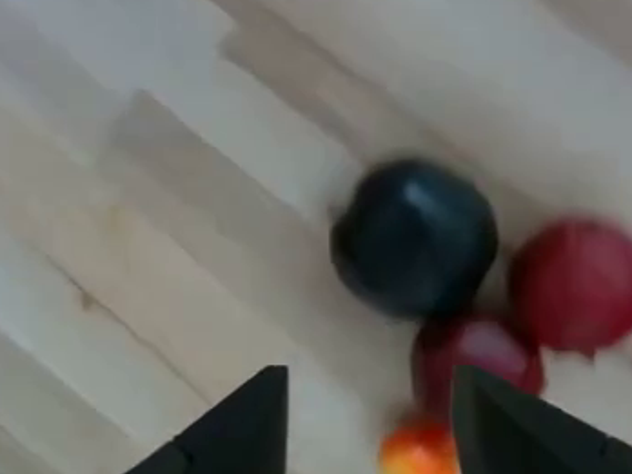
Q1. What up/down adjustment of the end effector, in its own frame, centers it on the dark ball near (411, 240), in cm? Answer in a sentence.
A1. That's 0.6cm up, gripper frame.

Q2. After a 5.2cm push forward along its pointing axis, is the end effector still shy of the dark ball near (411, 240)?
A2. yes

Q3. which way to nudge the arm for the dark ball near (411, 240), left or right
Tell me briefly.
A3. Confirmed: right.

